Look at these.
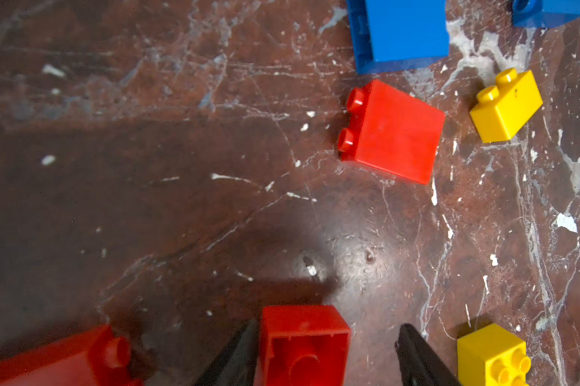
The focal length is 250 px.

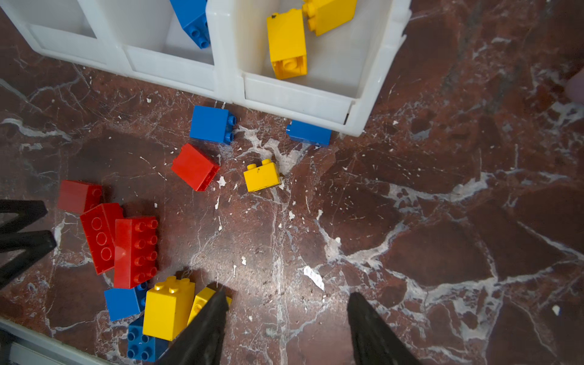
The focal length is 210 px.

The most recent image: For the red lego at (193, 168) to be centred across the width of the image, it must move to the right.
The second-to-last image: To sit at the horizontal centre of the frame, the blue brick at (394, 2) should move left.
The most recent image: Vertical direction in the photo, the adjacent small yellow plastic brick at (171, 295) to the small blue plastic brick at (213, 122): up.
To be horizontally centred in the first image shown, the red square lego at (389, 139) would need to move left.
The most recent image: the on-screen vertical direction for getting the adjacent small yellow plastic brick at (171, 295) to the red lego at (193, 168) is up
